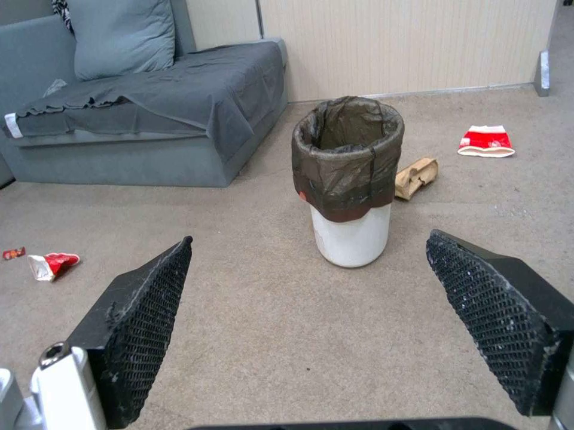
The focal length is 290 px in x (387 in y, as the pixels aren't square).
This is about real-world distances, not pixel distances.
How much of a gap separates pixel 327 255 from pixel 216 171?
0.57 metres

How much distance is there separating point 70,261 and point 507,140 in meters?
1.52

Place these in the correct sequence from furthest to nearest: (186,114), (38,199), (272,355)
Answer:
(38,199) > (186,114) > (272,355)

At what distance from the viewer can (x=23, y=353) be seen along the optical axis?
0.75 metres

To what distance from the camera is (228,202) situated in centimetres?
103.1

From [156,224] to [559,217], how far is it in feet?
3.96

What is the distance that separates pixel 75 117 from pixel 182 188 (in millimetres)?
483

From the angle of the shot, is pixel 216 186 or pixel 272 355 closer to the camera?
pixel 272 355

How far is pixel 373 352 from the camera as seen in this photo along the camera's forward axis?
1.852 feet

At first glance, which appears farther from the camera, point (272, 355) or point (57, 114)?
point (57, 114)

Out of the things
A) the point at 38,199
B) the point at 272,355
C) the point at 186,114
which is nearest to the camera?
the point at 272,355

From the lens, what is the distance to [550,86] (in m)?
1.28

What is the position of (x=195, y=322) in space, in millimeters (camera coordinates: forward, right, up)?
(681, -208, -183)

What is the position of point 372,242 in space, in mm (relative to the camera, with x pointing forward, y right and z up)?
(693, 207, -44)

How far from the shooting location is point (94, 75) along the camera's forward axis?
1.59 meters

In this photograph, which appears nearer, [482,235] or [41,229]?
[482,235]

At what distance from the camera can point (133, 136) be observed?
1143 mm

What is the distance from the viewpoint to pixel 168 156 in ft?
3.86

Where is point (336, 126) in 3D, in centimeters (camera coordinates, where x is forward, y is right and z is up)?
(80.2, 14.1, 18.9)

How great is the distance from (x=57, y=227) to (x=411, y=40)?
1710 millimetres

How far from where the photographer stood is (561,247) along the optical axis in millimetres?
676

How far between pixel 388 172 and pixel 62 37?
183.5 cm

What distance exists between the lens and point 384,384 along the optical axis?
51.5cm
